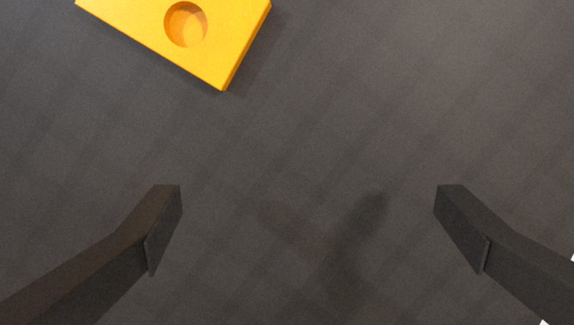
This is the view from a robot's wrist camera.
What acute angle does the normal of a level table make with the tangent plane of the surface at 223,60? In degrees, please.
90
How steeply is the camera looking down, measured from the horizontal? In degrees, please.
78
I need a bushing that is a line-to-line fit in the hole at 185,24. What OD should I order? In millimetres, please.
18
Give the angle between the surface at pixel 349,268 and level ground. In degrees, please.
0
